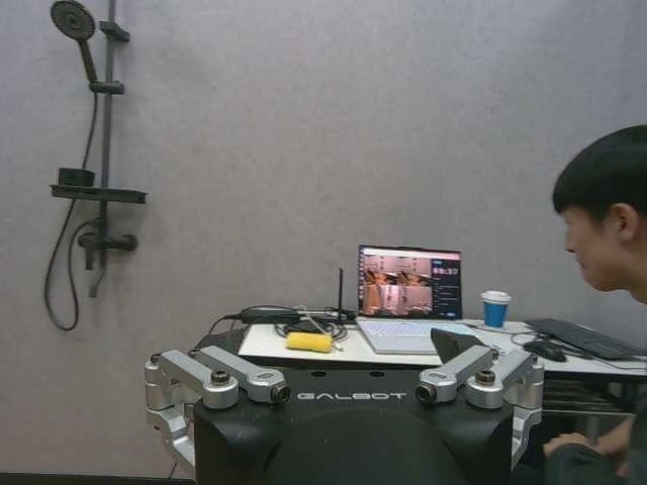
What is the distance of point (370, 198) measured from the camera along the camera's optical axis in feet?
4.70

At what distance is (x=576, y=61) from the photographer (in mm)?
1427

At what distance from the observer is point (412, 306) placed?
1243 mm

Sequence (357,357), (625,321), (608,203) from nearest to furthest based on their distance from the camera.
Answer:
(608,203), (357,357), (625,321)

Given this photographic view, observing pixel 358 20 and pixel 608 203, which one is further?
pixel 358 20

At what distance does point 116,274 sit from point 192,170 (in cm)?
46.4

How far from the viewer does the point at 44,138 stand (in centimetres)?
138.0

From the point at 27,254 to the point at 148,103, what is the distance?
689 mm

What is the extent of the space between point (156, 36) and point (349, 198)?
2.892ft

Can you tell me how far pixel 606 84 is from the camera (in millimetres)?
1435

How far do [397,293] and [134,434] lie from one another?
110.1 cm

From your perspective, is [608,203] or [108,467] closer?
[608,203]

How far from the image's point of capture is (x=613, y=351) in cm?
108.3

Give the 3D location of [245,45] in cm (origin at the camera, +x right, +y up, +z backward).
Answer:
(-26.1, 70.1, -138.4)

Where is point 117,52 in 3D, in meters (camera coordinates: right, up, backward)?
(-0.705, 0.676, -1.372)

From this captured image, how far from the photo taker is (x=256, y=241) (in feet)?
4.68

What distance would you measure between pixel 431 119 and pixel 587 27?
658mm

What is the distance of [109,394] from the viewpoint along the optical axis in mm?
1442

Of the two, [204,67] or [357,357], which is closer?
[357,357]

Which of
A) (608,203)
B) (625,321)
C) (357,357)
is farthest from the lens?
(625,321)

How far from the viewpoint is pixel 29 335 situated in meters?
1.42

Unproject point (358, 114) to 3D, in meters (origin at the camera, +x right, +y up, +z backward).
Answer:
(0.139, 0.466, -1.412)

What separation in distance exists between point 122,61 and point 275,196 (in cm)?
71.1
